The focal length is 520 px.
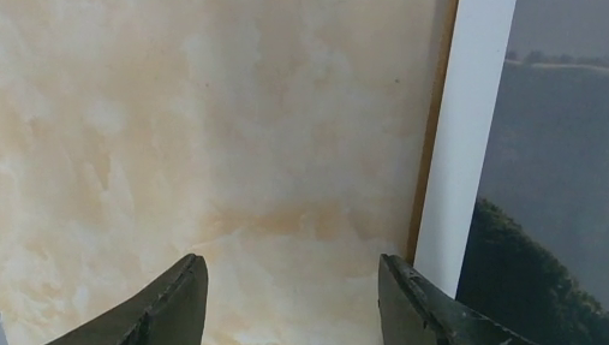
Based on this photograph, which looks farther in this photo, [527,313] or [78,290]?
[78,290]

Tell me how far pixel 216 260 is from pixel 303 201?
0.04m

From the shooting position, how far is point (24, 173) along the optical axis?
7.96 inches

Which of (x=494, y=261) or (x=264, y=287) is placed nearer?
(x=494, y=261)

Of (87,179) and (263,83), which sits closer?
(263,83)

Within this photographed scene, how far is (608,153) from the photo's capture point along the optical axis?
124 millimetres

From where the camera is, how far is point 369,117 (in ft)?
0.47

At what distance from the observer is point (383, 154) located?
0.477ft

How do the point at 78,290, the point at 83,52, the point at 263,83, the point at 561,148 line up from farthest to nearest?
the point at 78,290 > the point at 83,52 > the point at 263,83 > the point at 561,148

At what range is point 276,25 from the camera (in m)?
0.15

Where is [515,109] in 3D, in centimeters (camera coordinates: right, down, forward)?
(5.2, -1.5, 13.0)

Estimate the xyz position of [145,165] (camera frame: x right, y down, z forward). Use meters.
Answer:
(-0.055, -0.002, 0.178)

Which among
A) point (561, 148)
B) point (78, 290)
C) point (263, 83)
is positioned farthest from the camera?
point (78, 290)

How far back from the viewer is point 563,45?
0.12 m

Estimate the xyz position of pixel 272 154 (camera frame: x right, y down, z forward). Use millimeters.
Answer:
(-10, -5, 159)

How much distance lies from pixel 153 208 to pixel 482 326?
0.412ft

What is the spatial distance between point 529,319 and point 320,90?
85 millimetres

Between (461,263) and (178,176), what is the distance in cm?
9.4

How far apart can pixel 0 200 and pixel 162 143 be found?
90mm

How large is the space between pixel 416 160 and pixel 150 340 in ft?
0.28

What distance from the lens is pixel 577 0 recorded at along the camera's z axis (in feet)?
0.39

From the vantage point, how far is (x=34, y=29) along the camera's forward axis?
0.595 feet

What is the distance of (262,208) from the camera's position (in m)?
0.17
